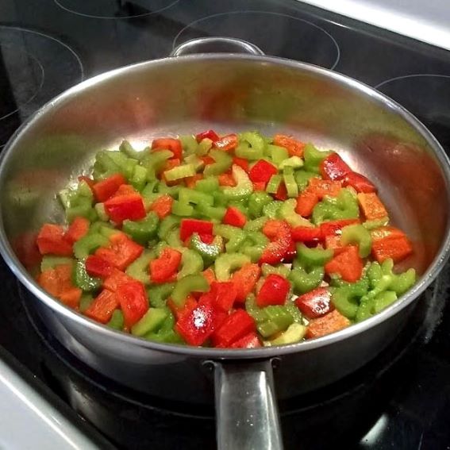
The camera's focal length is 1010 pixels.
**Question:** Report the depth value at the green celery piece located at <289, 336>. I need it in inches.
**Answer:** I'd estimate 21.2 inches.

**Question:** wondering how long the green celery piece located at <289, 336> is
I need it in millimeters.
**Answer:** 24 millimeters, roughly.

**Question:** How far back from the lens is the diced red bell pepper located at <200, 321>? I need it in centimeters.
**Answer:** Maybe 53.2 centimeters.

